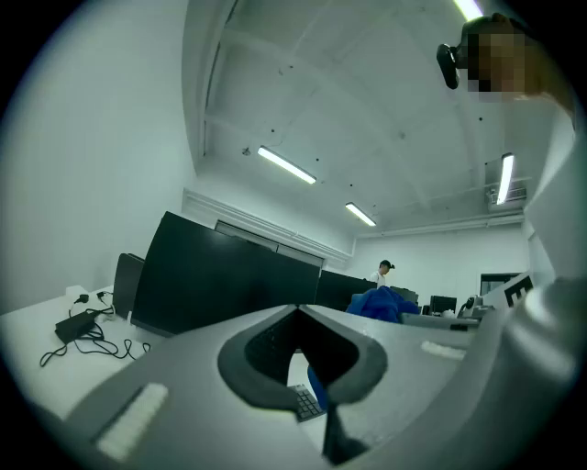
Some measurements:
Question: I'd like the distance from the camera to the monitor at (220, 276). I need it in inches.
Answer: 13.7in.

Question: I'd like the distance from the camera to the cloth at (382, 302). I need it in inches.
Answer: 6.1in.

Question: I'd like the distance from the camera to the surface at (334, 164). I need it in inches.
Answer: 108.1in.

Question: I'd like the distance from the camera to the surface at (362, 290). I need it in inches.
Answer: 42.3in.

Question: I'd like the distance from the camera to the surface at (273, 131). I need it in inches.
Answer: 90.9in.

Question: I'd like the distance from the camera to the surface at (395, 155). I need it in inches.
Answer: 79.0in.

